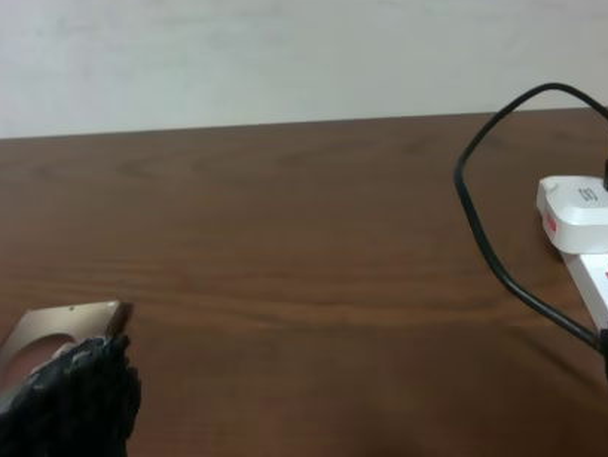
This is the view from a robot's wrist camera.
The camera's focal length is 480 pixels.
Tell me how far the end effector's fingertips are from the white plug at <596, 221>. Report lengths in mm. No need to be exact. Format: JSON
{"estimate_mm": 272}
